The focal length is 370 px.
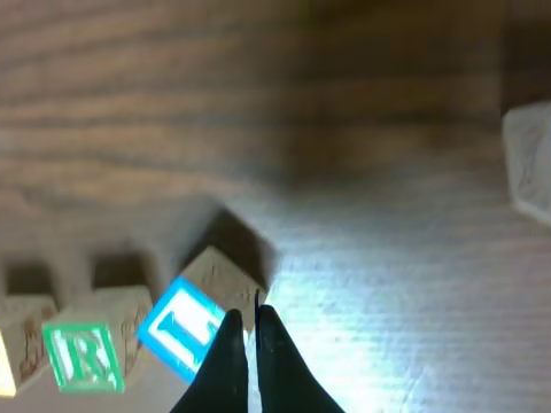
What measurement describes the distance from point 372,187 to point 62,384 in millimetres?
136

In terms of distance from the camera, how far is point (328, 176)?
0.132 metres

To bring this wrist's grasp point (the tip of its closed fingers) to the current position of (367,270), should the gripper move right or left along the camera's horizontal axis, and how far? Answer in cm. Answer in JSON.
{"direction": "right", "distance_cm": 4.2}

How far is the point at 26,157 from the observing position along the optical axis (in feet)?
0.497

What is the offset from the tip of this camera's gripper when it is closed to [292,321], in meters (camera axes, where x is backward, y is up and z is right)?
(-0.051, -0.010, 0.016)

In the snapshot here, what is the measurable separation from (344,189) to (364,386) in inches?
3.00

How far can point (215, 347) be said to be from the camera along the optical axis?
73mm

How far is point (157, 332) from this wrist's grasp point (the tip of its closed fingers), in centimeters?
3.9

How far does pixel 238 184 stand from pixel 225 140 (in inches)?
0.65

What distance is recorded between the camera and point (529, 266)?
5.00 inches

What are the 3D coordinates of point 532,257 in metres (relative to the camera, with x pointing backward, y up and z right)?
(-0.126, -0.016, 0.081)

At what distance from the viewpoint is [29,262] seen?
163mm

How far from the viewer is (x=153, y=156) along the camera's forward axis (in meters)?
0.141

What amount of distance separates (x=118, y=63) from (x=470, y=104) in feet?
0.402

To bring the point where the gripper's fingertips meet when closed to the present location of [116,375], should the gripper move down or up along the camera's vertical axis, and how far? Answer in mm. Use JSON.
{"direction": "down", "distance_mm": 27}

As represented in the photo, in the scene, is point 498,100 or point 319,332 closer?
point 498,100

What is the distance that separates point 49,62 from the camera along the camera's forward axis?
0.461 feet

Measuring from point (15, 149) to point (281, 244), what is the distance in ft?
0.403

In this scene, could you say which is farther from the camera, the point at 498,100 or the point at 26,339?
the point at 26,339

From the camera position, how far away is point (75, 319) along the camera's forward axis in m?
0.131

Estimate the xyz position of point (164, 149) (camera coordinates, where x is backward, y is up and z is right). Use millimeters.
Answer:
(-140, 22, -43)

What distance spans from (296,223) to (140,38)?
8.9cm

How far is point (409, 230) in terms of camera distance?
0.430ft

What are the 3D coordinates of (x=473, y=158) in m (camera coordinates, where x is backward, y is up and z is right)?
(-0.123, 0.015, 0.062)
